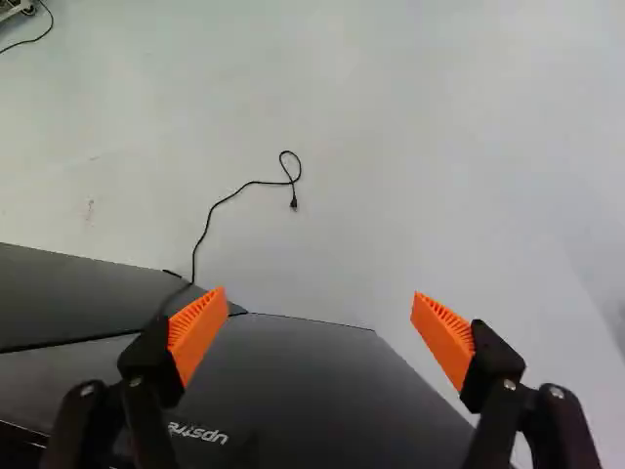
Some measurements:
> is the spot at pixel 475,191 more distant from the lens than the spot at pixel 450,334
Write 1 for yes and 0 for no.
1
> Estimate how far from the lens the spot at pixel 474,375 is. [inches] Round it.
The spot at pixel 474,375 appears at a camera distance of 4 inches.
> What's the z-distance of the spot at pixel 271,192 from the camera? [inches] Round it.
In camera coordinates, the spot at pixel 271,192 has a depth of 40 inches.
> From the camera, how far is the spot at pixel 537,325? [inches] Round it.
In this image, the depth of the spot at pixel 537,325 is roughly 33 inches.
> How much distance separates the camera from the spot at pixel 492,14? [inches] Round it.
Measured from the camera, the spot at pixel 492,14 is 45 inches away.
